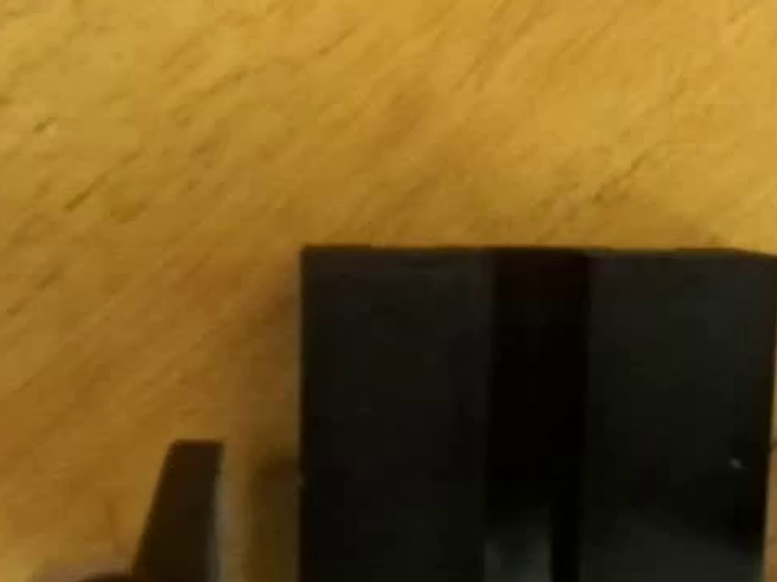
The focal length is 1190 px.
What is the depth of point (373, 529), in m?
0.16
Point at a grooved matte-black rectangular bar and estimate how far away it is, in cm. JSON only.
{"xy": [538, 382], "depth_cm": 16.4}
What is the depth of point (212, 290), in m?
0.17
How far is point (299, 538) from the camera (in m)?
0.16
